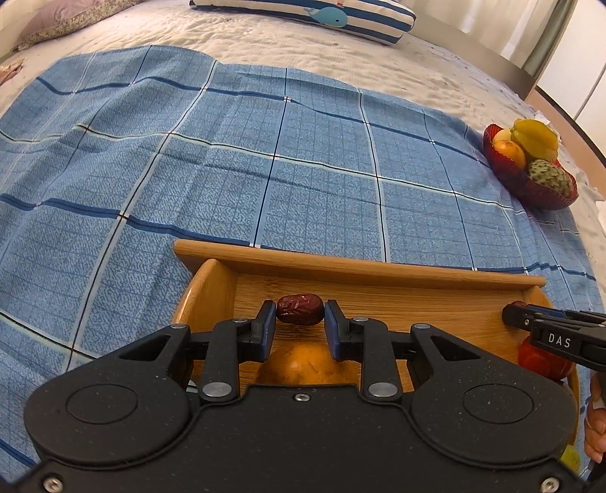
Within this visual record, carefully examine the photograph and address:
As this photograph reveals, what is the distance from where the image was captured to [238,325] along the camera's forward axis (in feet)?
0.329

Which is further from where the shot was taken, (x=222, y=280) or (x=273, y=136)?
(x=273, y=136)

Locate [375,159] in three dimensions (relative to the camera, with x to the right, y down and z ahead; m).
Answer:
(0.081, -0.090, 0.303)

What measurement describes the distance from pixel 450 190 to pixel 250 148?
237mm

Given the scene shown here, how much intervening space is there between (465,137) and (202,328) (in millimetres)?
495

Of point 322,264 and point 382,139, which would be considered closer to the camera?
point 322,264

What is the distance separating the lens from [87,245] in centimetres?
16.5

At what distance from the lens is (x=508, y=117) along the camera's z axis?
652mm

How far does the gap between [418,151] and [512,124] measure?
596mm

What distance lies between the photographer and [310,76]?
0.364 m

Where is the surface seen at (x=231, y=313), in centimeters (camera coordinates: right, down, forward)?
(-4.4, 4.6, 16.8)

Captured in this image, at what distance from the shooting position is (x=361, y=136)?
32.2 cm

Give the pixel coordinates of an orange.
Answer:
[303,364]

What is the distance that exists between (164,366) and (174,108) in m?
0.297

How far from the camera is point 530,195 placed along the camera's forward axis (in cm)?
34.1

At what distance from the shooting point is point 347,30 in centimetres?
67.4

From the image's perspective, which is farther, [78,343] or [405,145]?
[405,145]

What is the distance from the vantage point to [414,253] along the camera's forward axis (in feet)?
0.795
